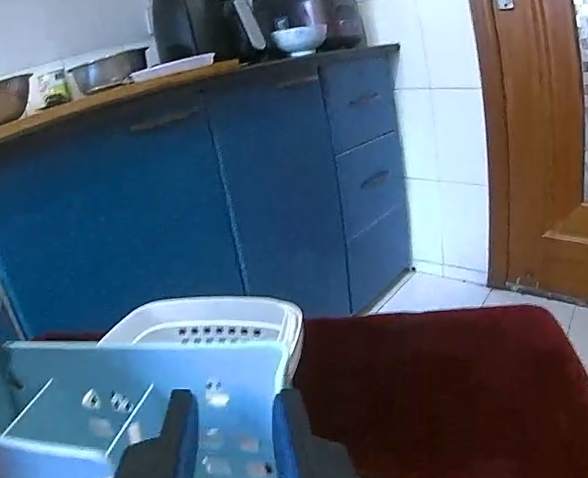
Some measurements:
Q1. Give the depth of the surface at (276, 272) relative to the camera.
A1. 110.5 cm.

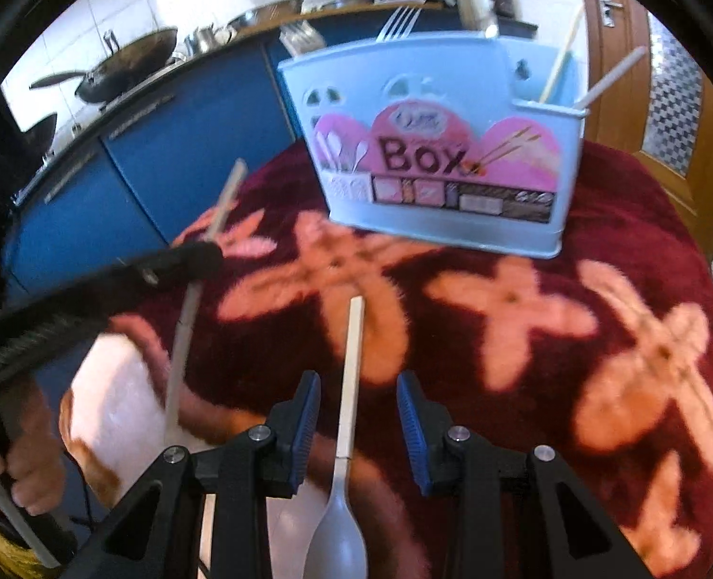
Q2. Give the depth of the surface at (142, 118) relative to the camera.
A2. 38.6 cm.

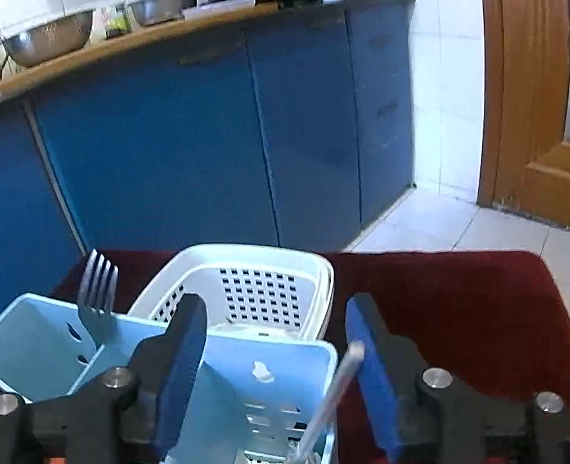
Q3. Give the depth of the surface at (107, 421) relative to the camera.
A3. 6.5 cm.

